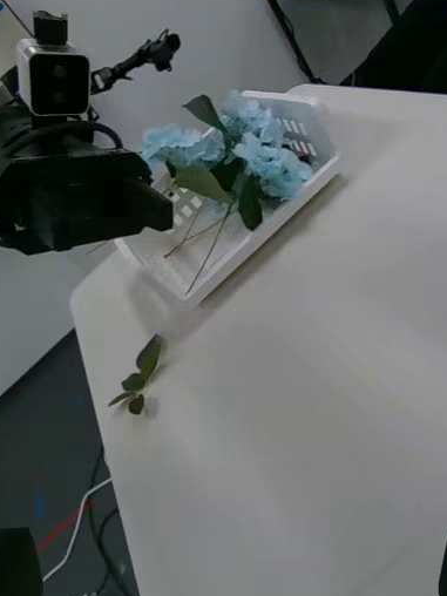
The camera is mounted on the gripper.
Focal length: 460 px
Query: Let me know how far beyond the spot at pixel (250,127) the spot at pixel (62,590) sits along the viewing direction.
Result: about 0.81 m
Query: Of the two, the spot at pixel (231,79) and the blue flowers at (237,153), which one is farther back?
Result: the spot at pixel (231,79)
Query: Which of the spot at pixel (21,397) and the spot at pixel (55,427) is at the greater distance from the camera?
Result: the spot at pixel (21,397)
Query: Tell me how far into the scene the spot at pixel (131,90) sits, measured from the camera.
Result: about 2.33 m
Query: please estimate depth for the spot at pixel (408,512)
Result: about 0.36 m
